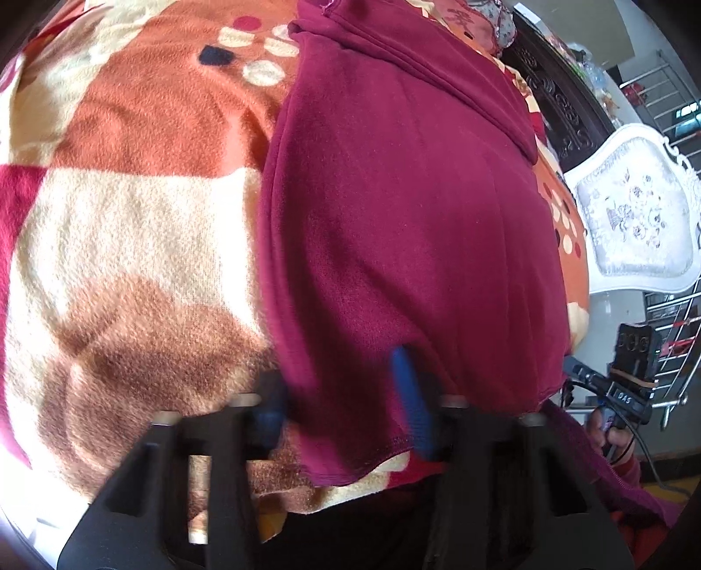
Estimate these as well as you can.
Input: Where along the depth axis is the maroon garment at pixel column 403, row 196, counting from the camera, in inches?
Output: 6.3 inches
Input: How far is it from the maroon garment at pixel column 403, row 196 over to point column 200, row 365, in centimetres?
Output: 14.5 centimetres
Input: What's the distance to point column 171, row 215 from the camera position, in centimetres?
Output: 10.3 centimetres
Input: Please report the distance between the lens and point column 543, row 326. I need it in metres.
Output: 0.203 metres
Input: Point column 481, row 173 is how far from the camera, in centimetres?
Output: 20.3 centimetres
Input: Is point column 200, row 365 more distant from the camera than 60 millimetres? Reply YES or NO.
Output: YES
